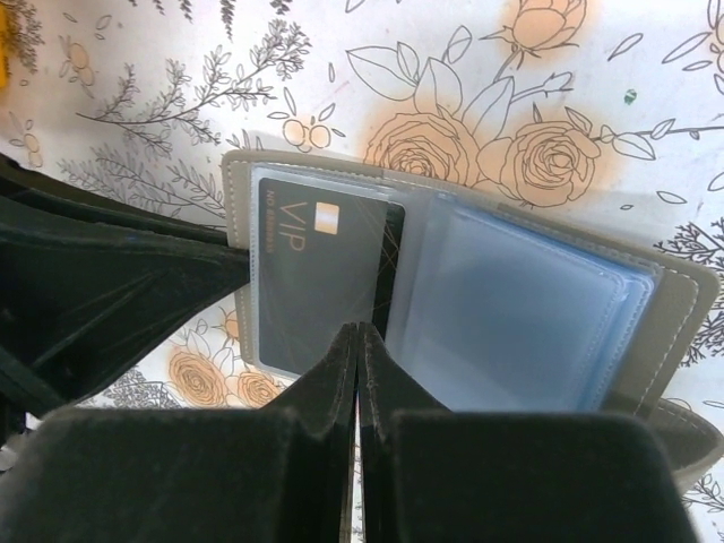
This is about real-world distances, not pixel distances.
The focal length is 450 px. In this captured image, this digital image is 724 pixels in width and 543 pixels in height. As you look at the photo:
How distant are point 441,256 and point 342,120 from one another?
0.191 ft

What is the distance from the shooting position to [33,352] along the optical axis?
13.4 centimetres

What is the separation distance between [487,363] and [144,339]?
0.12m

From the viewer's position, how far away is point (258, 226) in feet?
0.54

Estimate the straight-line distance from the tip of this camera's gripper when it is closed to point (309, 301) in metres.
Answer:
0.03

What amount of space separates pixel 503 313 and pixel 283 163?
0.296 feet

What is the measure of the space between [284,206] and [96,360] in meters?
0.09

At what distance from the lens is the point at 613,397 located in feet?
0.41

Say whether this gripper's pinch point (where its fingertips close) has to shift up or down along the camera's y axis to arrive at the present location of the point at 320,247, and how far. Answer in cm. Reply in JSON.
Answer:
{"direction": "up", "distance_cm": 3.0}

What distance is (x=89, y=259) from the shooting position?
0.14m

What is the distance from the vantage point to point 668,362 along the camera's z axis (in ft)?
0.38

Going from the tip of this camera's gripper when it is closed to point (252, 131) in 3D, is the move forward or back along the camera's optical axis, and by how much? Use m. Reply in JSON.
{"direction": "forward", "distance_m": 0.019}

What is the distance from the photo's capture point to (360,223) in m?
0.15

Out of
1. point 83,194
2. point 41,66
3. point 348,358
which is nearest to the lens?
point 348,358

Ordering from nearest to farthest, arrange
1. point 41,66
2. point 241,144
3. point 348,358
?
point 348,358 < point 241,144 < point 41,66

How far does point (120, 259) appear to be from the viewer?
0.465ft

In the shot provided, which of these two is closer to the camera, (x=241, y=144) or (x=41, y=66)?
(x=241, y=144)

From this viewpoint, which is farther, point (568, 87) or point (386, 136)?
point (386, 136)

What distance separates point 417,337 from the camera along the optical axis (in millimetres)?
162

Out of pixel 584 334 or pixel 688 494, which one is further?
pixel 688 494

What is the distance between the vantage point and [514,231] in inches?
4.95

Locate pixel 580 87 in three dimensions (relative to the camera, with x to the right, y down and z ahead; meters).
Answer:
(0.061, -0.053, 0.123)

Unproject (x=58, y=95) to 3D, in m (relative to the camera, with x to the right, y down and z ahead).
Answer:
(-0.138, -0.082, 0.198)

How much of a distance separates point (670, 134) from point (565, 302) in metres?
0.05

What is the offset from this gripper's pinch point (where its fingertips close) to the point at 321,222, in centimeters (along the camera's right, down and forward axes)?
(-1.3, -3.9, 0.9)

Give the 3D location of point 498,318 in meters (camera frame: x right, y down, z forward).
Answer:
(0.042, 0.013, 0.136)
